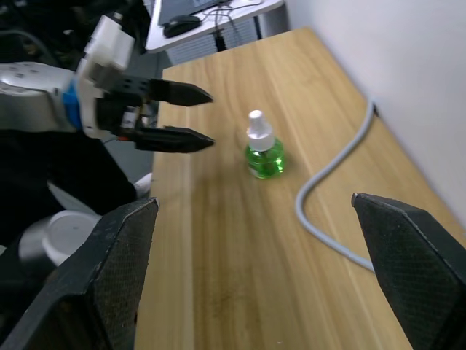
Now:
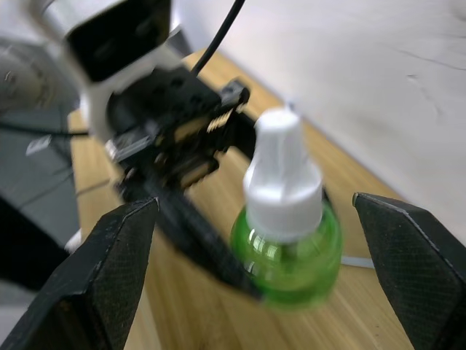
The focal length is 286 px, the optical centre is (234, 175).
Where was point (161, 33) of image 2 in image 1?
moved
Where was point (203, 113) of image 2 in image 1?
moved
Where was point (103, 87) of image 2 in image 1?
moved
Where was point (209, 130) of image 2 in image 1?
hidden
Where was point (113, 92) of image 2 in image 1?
moved
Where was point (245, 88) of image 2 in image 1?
moved
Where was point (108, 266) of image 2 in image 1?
on the gripper
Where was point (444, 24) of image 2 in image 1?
out of view
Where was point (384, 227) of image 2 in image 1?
on the gripper
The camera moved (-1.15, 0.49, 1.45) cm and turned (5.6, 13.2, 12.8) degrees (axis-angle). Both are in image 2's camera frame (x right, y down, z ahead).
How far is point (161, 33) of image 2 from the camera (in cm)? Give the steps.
In image 1: it moved, so can't triangulate
Depth by eye ≈ 12.3 cm
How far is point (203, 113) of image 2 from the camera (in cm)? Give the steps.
In image 1: it moved, so can't triangulate
Depth by eye ≈ 13.5 cm
